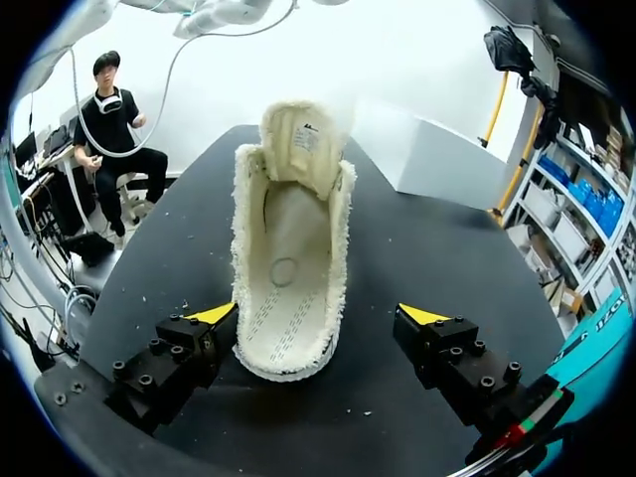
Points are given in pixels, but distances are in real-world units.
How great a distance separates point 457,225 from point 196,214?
40.6 centimetres

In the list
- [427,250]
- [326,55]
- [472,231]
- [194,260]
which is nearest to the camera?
[194,260]

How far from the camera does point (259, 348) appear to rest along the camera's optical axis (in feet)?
0.359

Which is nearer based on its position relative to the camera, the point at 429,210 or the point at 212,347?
the point at 212,347

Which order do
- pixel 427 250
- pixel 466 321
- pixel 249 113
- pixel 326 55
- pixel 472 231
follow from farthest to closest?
pixel 249 113, pixel 326 55, pixel 472 231, pixel 427 250, pixel 466 321

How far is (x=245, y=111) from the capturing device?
126.6 cm

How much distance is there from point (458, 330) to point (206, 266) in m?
0.194

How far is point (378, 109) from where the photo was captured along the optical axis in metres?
0.417

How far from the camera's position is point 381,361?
0.444ft

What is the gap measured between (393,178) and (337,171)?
26.3 cm

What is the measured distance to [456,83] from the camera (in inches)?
42.08

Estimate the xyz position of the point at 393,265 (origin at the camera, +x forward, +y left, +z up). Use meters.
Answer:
(0.215, -0.079, -0.032)

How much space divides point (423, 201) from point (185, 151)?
1823 mm

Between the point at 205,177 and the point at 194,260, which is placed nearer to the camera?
the point at 194,260

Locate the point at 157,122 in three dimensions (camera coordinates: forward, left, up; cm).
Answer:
(117.3, 136.6, 95.4)

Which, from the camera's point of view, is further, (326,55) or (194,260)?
(326,55)

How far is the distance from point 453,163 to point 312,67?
1.287 meters

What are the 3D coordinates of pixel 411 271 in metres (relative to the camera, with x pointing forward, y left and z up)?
(0.212, -0.101, -0.039)

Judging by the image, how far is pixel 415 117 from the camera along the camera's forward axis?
0.280 metres

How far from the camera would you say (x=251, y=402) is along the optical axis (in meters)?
0.098

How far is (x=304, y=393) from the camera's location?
0.111 m

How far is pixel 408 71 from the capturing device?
106.7 cm

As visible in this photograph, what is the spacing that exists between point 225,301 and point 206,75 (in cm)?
166.4
